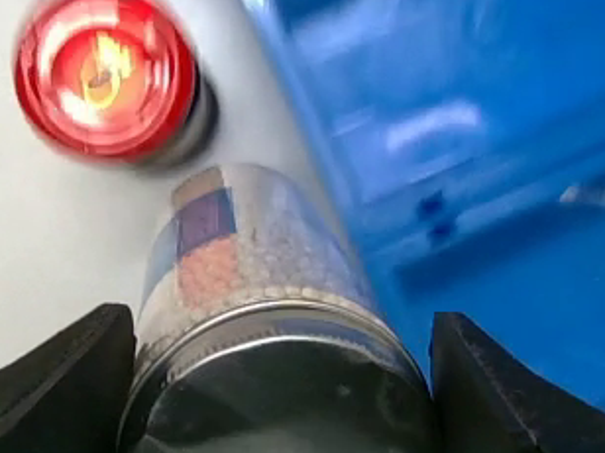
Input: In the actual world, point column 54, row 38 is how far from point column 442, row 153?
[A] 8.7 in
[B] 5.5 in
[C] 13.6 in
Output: A
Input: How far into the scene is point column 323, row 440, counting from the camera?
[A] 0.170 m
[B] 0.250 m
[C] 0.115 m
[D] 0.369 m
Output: C
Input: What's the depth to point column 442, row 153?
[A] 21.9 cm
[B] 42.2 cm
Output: B
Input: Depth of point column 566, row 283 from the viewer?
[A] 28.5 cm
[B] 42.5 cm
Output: B
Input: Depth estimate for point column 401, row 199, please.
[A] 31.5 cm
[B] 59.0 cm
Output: A
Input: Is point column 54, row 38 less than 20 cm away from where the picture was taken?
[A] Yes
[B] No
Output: B
